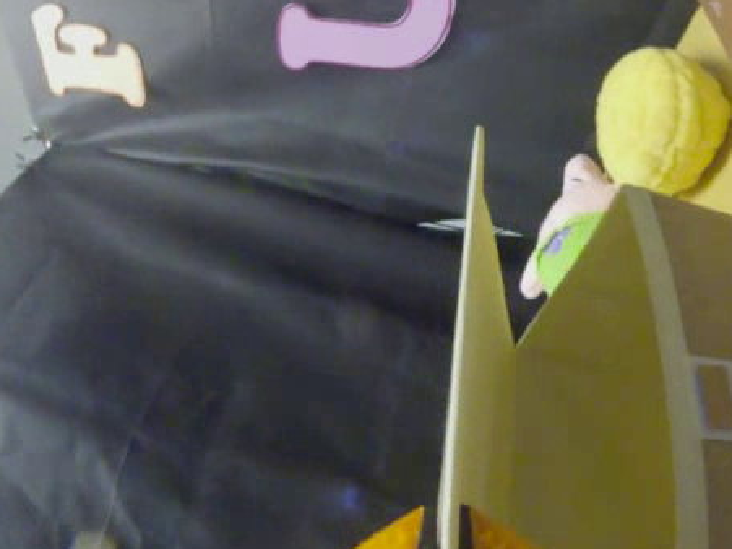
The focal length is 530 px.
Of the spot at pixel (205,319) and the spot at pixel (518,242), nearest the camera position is the spot at pixel (205,319).
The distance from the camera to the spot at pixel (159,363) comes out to 80.9cm.
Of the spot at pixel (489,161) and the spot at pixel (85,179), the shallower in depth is the spot at pixel (489,161).
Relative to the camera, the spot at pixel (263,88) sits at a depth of 94.7cm.
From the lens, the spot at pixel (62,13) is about 85.0cm away.
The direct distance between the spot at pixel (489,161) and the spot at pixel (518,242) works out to 20.7cm.
